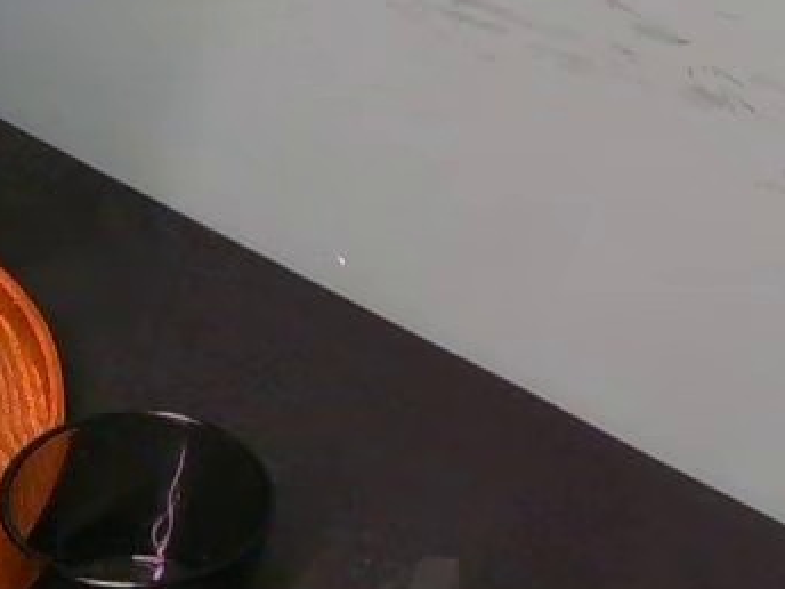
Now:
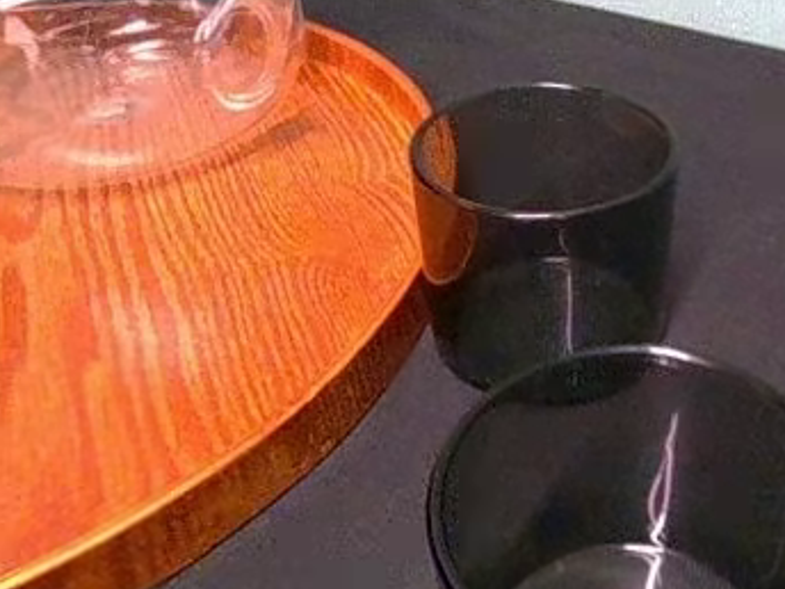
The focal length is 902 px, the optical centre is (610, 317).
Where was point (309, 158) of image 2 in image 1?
out of view
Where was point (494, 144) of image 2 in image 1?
[103, 460]
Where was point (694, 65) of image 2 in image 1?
[351, 348]
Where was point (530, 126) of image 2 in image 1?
[145, 448]
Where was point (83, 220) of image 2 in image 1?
out of view
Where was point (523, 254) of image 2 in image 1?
out of view
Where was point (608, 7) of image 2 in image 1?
[287, 263]
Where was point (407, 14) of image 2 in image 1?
[76, 228]
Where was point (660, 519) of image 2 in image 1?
out of view
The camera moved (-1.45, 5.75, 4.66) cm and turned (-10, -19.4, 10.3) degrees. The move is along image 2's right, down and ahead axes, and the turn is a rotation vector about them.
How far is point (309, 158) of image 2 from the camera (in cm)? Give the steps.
In image 1: out of view, so can't triangulate
Depth ≈ 31.7 cm
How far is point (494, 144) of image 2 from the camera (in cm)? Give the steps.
In image 1: (103, 460)
Lens distortion: small
With the camera's turn undone = (103, 460) rotated by (10, 19.4, -10.3) degrees = (471, 345)
Shift in y = 345 - 144 = 201 px
Pixels from centre = 345 - 317 = 28 px
Depth = (focal length * move down - pixels from centre * move ahead) / shift = (902 * 5.75 - 28 * 4.66) / 201 = (5186.5 - 130.48) / 201 = 5056.02 / 201 = 25.2 cm
